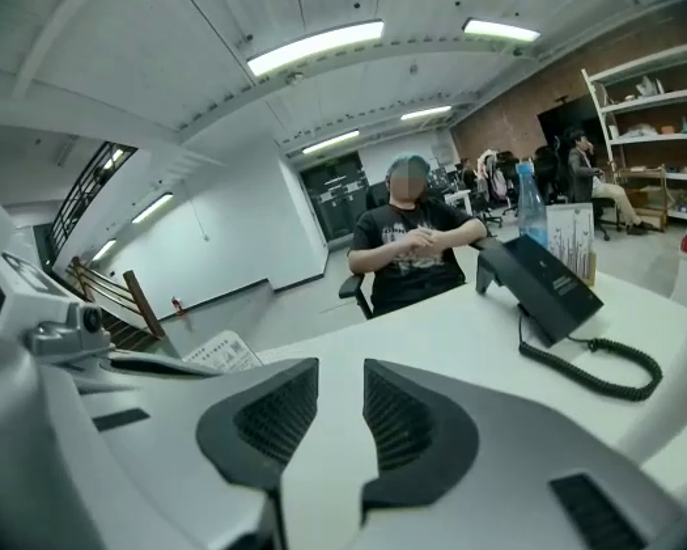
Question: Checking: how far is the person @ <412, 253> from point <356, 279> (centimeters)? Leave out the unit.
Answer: 26.3

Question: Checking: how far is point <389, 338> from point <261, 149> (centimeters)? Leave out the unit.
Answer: 388.0

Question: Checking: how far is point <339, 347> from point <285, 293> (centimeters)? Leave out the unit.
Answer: 341.8

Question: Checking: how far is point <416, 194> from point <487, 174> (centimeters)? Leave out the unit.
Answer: 288.0

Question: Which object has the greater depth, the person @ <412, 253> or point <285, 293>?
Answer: point <285, 293>

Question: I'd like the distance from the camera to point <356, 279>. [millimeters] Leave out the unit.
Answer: 854

